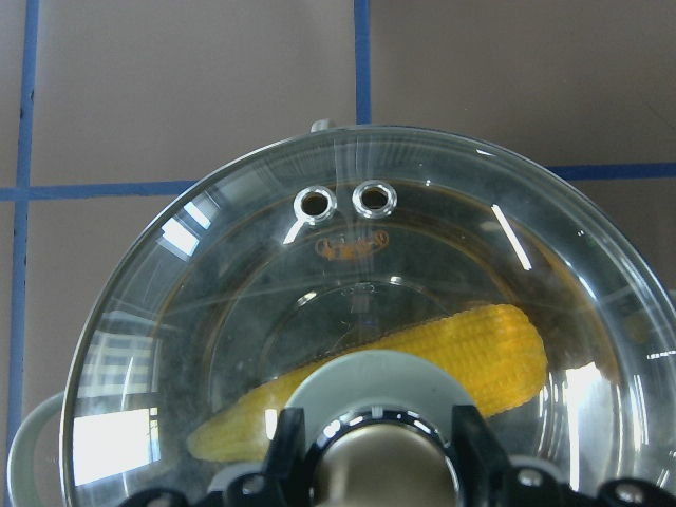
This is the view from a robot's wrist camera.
| nearer the camera, the surface at [99, 212] or the surface at [214, 231] | The surface at [214, 231] |
| the lid near [423, 243] camera range | 241 millimetres |
| camera depth of the surface at [413, 348] | 231 millimetres |
